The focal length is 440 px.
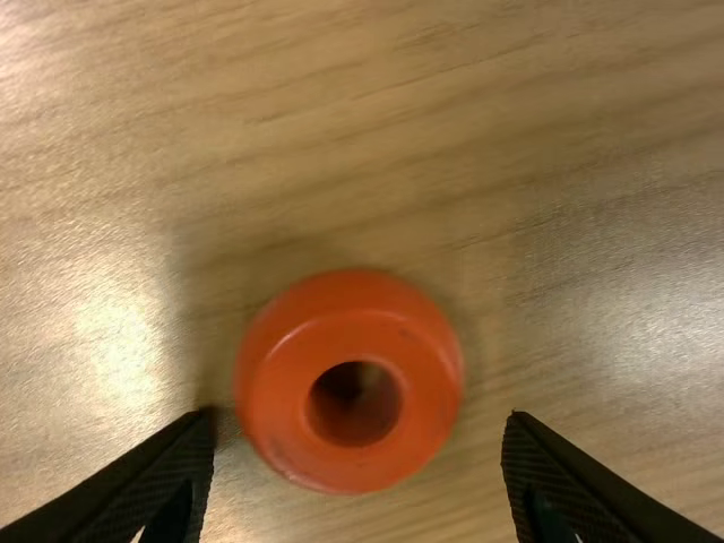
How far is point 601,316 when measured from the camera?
102mm

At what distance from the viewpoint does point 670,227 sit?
9.8 cm

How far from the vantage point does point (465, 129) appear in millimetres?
86

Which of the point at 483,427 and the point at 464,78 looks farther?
the point at 483,427

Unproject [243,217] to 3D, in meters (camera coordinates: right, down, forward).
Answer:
(-0.021, -0.011, 0.085)

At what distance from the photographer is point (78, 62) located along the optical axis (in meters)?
0.074

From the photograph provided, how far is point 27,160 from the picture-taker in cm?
7.7

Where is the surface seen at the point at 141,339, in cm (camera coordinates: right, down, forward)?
(-4.3, 1.4, 8.9)

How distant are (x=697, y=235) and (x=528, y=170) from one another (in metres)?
0.045

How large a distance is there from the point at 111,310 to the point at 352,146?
58 millimetres

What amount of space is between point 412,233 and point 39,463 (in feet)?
0.310

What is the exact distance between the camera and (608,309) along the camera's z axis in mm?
101

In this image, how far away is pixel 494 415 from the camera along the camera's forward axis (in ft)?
0.347

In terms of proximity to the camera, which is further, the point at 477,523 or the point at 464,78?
the point at 477,523

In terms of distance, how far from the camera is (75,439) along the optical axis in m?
0.094

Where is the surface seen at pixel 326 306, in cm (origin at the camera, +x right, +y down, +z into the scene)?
(-0.5, 0.5, 7.4)

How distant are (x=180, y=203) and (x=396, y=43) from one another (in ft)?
0.163

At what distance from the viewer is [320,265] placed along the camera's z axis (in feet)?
0.294

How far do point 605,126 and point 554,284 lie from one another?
0.034 m

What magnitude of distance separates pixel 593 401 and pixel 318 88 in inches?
3.83

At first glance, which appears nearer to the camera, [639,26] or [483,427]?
[639,26]
